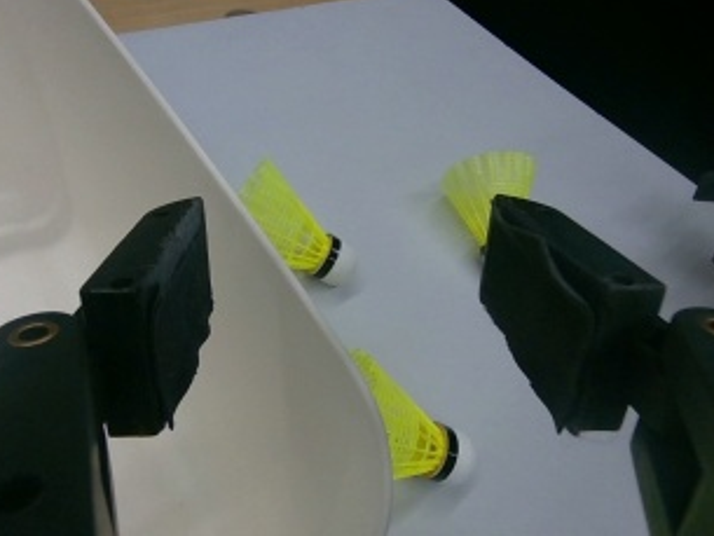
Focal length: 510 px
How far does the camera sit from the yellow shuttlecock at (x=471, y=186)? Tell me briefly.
13.3 inches, roughly.
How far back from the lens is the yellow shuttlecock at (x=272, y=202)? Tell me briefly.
It's roughly 10.4 inches from the lens.
